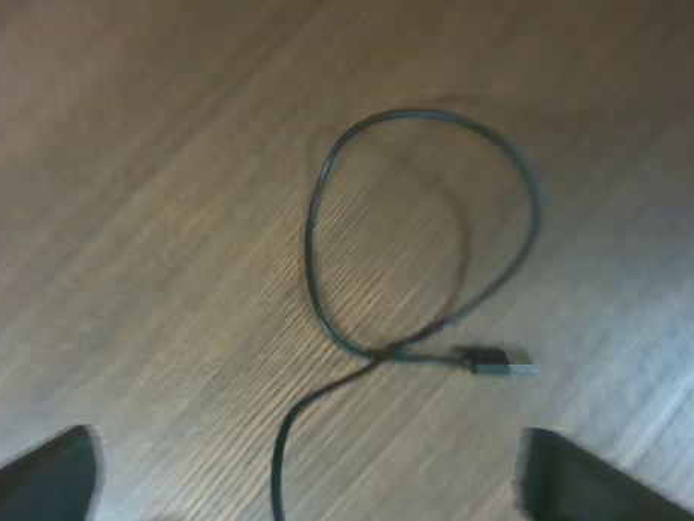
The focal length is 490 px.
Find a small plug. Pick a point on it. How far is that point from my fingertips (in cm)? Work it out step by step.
Where the fingertips would meet: at (316, 453), depth: about 9.5 cm
Small plug: at (489, 359), depth: about 23.0 cm
Ahead = object depth - fingertip depth = 23.0 - 9.5 = 13.5 cm
Right of the fingertips: about 8.1 cm
Down from the fingertips: about 0.6 cm
Distance = sqrt(ahead^2 + right^2 + down^2) = sqrt(13.5^2 + 8.1^2 + 0.6^2) = 15.8 cm
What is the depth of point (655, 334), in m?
0.23
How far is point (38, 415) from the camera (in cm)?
22.9
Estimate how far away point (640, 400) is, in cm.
22.9
